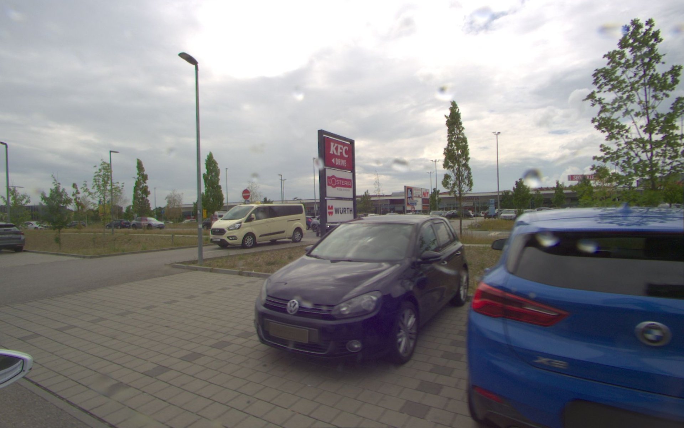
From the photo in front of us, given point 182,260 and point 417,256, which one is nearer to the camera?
point 417,256

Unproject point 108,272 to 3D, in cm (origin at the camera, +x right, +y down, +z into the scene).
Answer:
(-639, 137, 957)

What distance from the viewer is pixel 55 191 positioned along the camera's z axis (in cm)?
2650

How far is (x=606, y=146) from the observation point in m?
9.12

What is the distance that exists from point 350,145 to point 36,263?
1207cm

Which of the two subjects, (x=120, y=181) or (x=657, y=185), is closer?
(x=657, y=185)

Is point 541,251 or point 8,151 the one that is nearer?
point 541,251

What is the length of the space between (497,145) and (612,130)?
3690cm

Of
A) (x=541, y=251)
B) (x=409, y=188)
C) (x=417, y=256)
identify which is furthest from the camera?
(x=409, y=188)

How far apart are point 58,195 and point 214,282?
25.9 m

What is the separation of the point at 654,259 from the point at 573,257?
1.18 ft

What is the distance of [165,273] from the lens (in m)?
9.28

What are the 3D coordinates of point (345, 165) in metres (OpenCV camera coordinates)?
(0.14, -2.20, 14.57)

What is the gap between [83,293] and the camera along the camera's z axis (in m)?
7.12

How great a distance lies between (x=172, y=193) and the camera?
63723mm

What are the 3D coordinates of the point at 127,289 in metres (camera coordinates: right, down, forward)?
(-4.56, 1.40, 7.41)

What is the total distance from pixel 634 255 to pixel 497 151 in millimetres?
44772

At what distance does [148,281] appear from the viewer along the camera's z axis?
826cm

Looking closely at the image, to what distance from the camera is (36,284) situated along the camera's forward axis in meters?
8.01

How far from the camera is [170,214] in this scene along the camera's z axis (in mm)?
63981

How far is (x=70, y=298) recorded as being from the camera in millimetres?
6718

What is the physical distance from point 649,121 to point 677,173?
4.21ft

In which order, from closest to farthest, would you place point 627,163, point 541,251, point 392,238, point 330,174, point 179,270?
1. point 541,251
2. point 392,238
3. point 627,163
4. point 179,270
5. point 330,174
